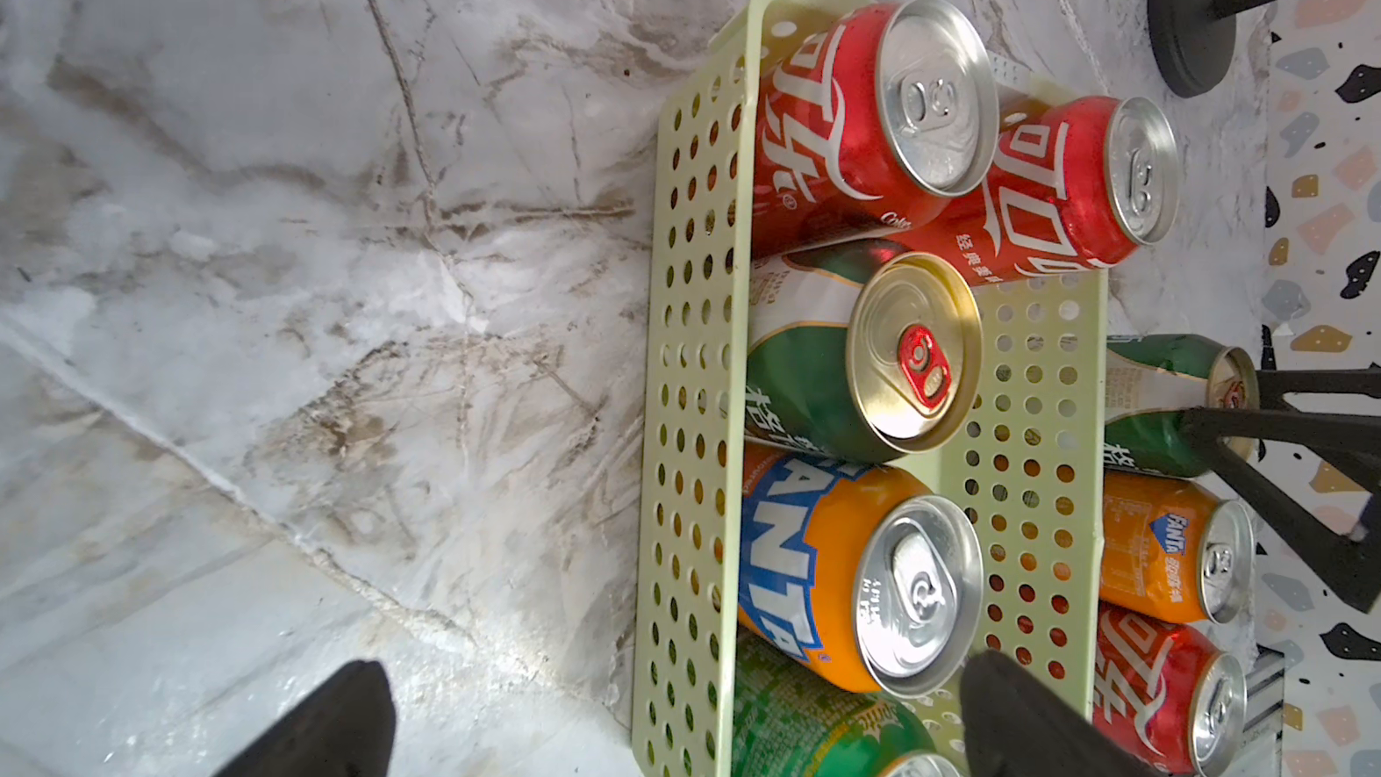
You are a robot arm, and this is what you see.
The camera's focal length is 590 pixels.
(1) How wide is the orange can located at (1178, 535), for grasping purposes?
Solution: 67 millimetres
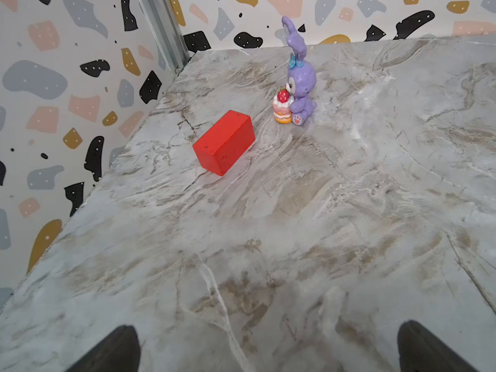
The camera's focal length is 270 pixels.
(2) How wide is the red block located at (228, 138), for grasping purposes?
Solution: 37 millimetres
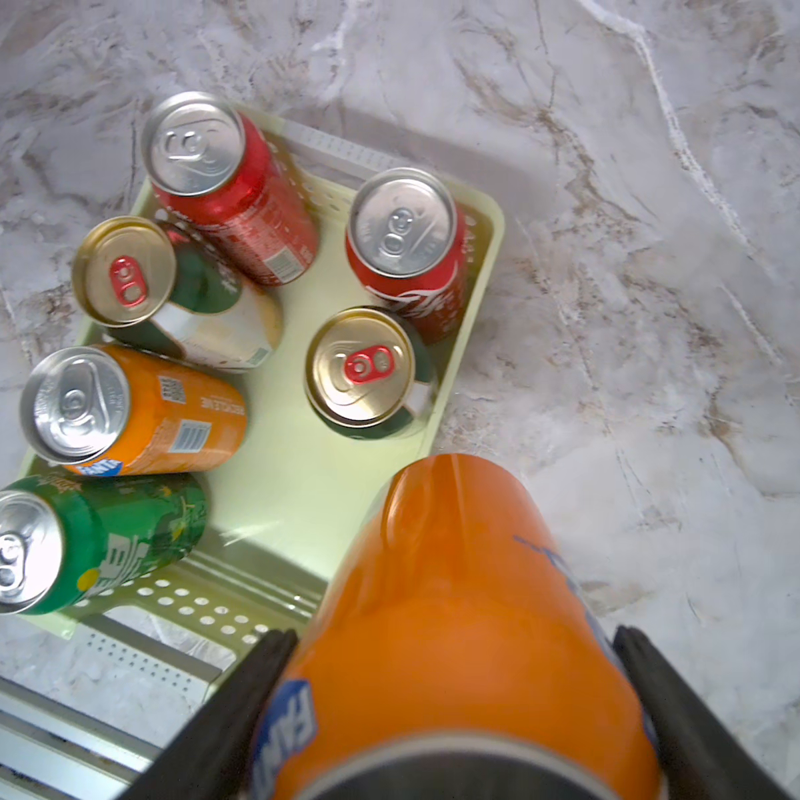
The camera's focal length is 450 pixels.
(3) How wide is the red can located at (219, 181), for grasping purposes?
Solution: 58 millimetres
